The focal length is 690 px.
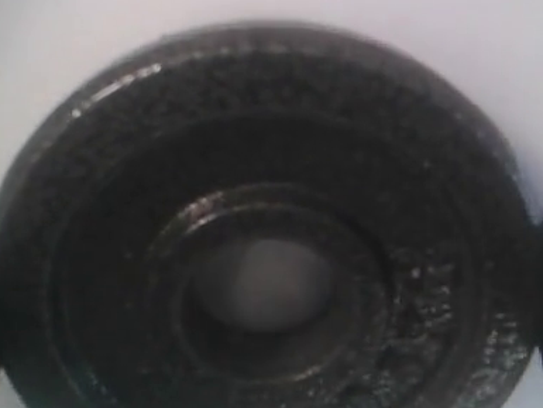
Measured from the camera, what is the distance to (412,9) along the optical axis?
0.107 m

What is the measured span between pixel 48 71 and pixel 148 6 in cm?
2.0

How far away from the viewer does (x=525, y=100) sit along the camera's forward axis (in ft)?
0.375

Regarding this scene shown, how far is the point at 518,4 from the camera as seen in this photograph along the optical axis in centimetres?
10.8

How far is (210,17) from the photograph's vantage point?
0.107 metres

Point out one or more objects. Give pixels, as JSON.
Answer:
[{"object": "black plate", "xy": [267, 137]}]

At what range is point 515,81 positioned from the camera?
11.3cm

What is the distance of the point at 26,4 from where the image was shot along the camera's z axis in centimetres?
10.6

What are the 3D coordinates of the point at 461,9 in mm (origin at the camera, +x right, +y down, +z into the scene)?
(30, -30, 107)

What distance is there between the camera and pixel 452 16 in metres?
0.108

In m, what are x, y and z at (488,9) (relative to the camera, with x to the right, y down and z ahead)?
(0.034, -0.030, 0.108)

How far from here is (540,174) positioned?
4.70 inches
